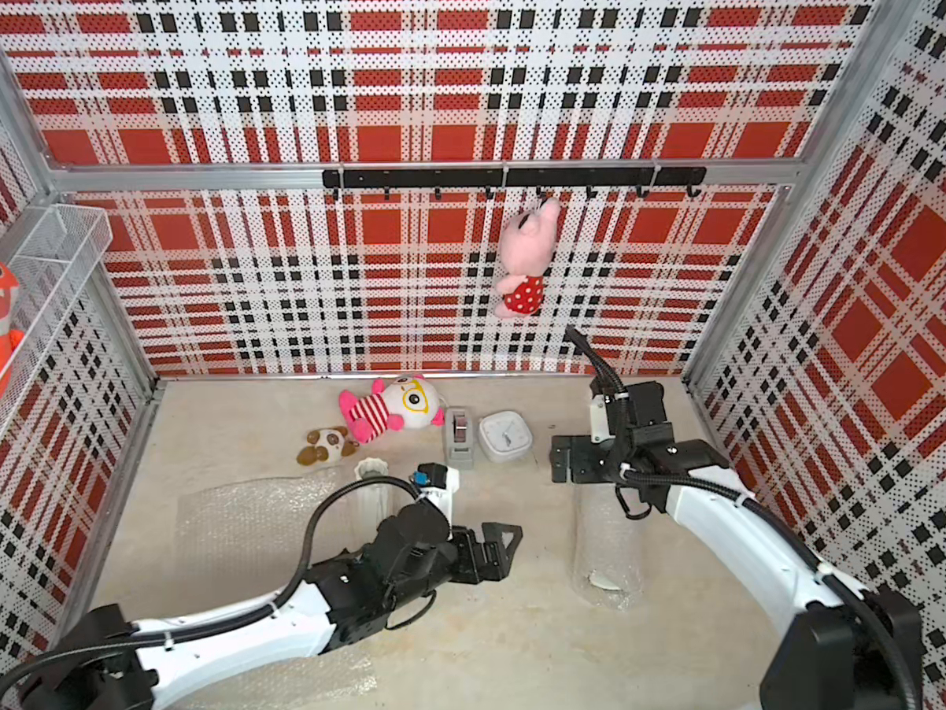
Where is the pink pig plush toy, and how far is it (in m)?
(528, 242), 0.926 m
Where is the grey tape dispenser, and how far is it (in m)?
(462, 422), 1.090 m
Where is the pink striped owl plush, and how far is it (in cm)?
(409, 402), 109.0 cm
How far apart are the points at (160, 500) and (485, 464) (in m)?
0.610
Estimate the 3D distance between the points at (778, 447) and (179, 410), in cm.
114.7
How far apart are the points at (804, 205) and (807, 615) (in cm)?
78.0
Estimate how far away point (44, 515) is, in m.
0.926
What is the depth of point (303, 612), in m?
0.544
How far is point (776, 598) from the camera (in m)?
0.480
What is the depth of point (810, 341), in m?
0.933
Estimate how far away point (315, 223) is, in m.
1.008
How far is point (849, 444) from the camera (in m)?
0.857
